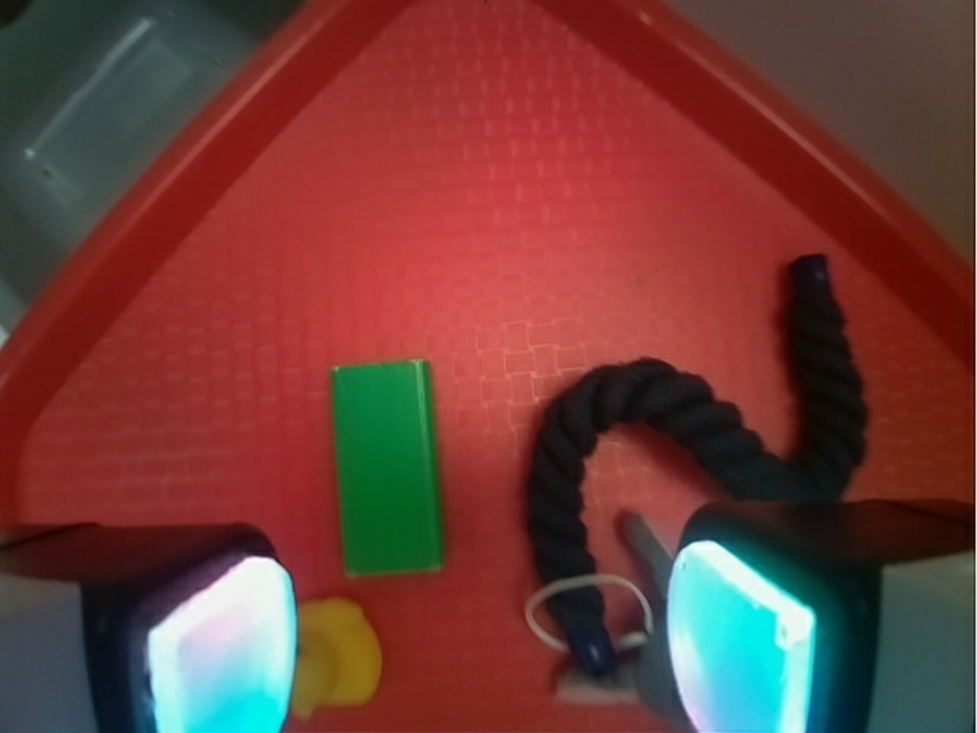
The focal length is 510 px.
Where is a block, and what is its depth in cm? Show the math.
Pixel: (385, 466)
Edges: (379, 364), (396, 573)
Span in pixels = sqrt((396 - 379)^2 + (573 - 364)^2) = 210 px
Real span: about 6.2 cm
Distance from the camera = focal length * real span / span in pixels = 510 * 6.2 / 210 = 15.1 cm
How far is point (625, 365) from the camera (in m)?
0.145
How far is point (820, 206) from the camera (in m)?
0.168
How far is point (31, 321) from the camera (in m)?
0.163
